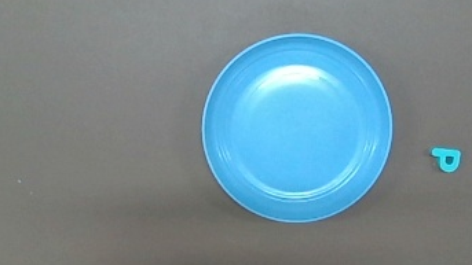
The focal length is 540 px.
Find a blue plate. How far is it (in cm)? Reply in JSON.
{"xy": [296, 114], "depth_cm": 56.9}
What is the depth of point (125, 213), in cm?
59.6
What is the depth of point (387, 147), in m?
0.550
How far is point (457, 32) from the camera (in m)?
0.557
